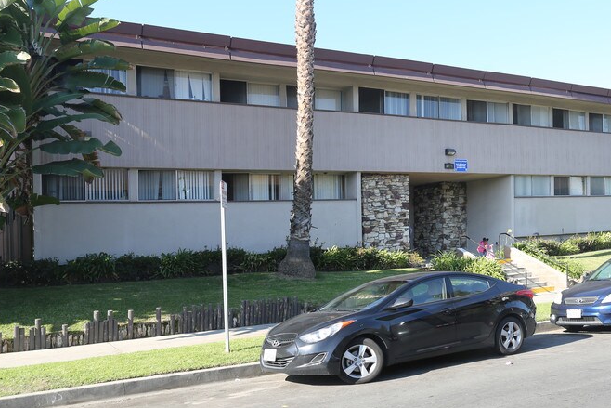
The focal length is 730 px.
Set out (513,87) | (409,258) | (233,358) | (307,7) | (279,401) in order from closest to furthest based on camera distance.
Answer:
(279,401)
(233,358)
(307,7)
(409,258)
(513,87)

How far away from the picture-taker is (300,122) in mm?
17963

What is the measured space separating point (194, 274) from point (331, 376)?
33.2ft

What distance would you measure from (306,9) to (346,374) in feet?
36.8

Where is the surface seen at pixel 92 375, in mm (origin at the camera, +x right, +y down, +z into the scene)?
(-2737, 2215, 9822)

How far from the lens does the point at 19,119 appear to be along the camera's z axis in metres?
12.3

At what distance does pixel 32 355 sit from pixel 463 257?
13294 millimetres

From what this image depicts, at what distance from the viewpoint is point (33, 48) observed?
13511 mm

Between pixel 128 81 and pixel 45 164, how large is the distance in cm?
594

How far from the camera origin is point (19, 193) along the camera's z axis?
14.9 meters

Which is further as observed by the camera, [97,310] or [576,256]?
[576,256]

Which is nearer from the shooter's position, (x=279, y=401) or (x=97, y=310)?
(x=279, y=401)

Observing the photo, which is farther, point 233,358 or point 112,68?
point 112,68

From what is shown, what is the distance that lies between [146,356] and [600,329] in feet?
26.5

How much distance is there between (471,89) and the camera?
83.1ft

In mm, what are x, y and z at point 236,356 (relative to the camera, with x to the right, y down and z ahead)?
(-993, 2217, 10878)

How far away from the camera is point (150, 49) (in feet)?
63.3

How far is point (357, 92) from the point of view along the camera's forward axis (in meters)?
23.7

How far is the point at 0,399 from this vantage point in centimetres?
890

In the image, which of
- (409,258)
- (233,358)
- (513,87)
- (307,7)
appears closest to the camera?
(233,358)

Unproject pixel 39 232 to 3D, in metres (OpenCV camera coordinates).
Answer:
(-6.54, 0.69, 18.73)

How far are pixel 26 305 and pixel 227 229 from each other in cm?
712

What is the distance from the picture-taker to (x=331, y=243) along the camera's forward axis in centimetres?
2284
